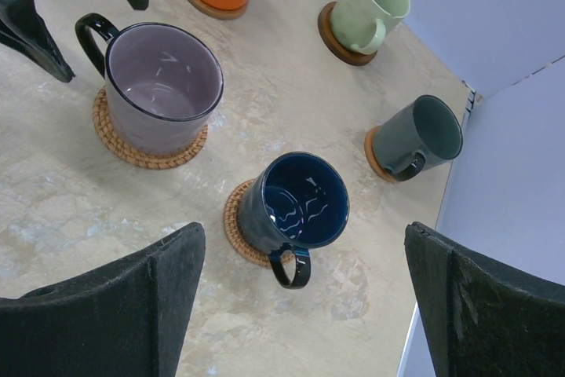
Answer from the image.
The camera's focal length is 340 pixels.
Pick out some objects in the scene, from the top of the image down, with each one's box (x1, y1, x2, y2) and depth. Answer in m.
1. light green mug: [330, 0, 410, 55]; 0.469 m
2. brown wooden coaster: [318, 2, 377, 66]; 0.511 m
3. purple mug: [75, 13, 224, 156]; 0.332 m
4. woven coaster: [93, 87, 208, 170]; 0.317 m
5. dark green mug: [372, 95, 463, 181]; 0.470 m
6. brown wooden coaster: [364, 126, 398, 183]; 0.484 m
7. dark blue mug: [238, 152, 349, 289]; 0.380 m
8. woven coaster: [223, 179, 294, 269]; 0.350 m

